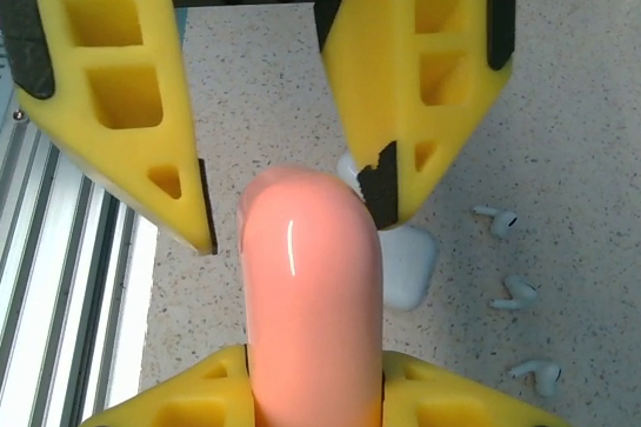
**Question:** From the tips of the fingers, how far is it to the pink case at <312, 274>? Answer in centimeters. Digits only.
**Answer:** 3.9

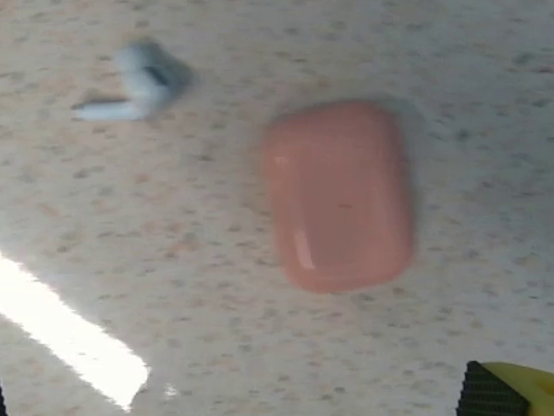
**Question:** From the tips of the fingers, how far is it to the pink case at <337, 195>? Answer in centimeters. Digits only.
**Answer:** 8.8

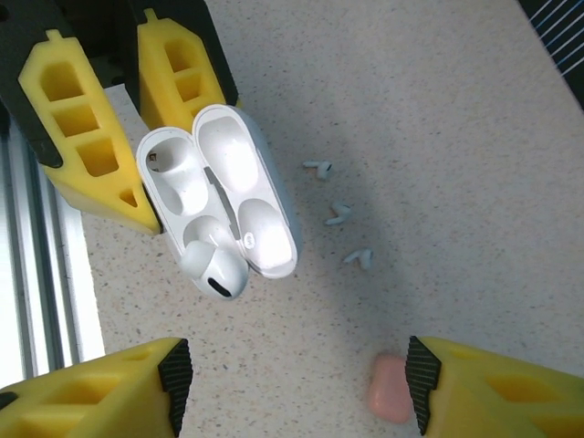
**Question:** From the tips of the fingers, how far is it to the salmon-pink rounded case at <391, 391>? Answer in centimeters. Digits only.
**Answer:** 28.6

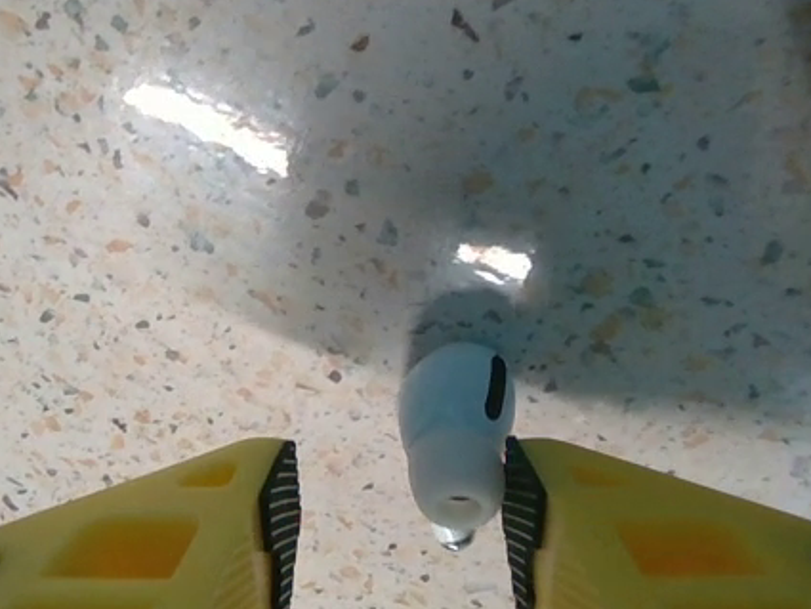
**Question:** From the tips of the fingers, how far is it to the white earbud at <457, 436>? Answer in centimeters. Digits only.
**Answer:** 0.9

